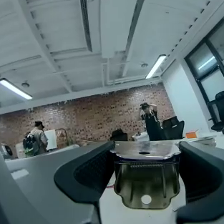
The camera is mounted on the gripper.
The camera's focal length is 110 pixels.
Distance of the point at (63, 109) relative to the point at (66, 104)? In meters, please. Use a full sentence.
The real-world distance between the point at (66, 104) and the point at (63, 109) is approximately 0.19 m.
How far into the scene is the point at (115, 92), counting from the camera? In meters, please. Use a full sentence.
The camera is separated from the point at (115, 92) by 3.67 m.
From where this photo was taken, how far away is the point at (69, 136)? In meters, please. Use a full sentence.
The range from the camera to the point at (69, 136) is 3.36 m.
